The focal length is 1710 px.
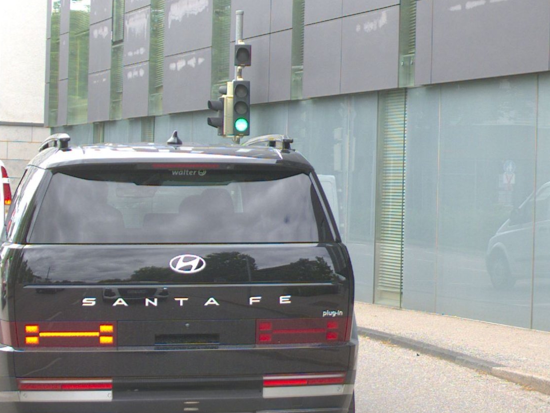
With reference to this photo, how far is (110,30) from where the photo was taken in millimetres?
37382

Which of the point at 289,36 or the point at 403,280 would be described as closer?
the point at 403,280

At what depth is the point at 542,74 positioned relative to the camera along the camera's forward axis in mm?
18696

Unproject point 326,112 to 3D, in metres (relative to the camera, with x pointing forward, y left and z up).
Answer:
(25.21, -0.75, 1.38)

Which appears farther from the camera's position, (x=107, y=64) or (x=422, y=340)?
(x=107, y=64)

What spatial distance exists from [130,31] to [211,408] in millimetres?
28754

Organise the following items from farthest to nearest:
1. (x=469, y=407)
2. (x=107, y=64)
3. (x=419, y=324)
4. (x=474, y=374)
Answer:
(x=107, y=64), (x=419, y=324), (x=474, y=374), (x=469, y=407)

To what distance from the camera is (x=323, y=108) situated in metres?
25.4

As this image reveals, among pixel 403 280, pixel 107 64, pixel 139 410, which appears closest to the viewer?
pixel 139 410

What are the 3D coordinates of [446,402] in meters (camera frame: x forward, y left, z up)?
(12.17, -1.22, -1.38)

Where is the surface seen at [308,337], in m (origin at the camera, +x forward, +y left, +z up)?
(7.78, -0.15, -0.59)

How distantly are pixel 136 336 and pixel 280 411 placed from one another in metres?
0.73

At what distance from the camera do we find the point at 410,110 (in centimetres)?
2234

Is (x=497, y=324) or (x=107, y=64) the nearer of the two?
(x=497, y=324)

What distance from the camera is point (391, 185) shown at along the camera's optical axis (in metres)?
23.0

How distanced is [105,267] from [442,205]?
1393cm

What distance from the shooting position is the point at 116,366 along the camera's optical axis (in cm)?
759

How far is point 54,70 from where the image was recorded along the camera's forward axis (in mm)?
48304

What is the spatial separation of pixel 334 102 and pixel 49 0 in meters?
24.7

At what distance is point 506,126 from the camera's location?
1982cm

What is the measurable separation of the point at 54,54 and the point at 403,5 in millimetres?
27251

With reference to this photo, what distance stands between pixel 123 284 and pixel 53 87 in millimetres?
41271

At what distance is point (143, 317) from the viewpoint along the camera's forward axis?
7.66m
